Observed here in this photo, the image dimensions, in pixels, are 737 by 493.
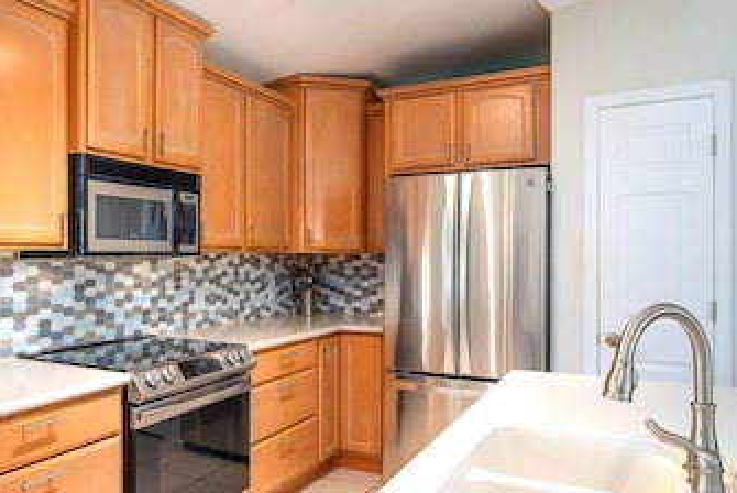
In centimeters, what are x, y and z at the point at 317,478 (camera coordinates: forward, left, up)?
(347, 32, -139)

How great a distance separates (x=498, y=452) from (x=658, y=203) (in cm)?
196

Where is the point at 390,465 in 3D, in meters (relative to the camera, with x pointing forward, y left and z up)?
(3.41, -0.10, -1.26)

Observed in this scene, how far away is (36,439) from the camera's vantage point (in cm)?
163

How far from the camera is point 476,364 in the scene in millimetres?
3240

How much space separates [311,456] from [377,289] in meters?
1.29

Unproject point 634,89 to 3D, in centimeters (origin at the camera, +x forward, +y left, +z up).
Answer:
(304, -122, 74)

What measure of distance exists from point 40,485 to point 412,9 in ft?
8.75

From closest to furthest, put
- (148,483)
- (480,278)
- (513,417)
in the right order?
1. (513,417)
2. (148,483)
3. (480,278)

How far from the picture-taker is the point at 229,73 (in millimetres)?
3054

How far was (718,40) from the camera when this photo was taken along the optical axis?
9.50 ft

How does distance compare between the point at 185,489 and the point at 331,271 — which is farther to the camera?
the point at 331,271

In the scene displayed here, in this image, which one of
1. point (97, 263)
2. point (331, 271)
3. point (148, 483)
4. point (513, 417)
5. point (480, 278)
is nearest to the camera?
point (513, 417)

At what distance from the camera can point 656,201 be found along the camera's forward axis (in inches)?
118

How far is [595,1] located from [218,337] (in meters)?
2.52

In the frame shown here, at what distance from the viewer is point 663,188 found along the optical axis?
298 cm

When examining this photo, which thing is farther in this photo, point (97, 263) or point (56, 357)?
point (97, 263)

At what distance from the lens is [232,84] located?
3116 mm

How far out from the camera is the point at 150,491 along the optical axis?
2027 mm

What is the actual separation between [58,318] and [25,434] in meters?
0.88

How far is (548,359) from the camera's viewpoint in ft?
10.3

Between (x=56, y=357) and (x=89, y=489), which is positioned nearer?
(x=89, y=489)

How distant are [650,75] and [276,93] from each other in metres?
1.93
